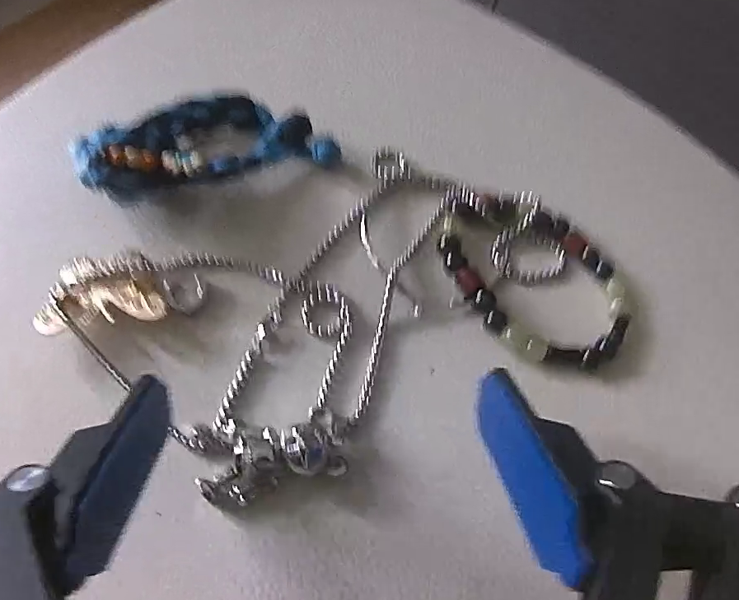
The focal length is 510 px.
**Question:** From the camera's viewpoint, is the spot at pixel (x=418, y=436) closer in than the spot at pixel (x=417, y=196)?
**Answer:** Yes

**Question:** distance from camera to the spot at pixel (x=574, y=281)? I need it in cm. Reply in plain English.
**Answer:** Depth: 15.2 cm.

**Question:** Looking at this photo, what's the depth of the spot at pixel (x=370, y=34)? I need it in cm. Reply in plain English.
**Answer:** Looks like 19.6 cm.

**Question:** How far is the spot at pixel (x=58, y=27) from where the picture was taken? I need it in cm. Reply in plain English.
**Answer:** That's 85.0 cm.

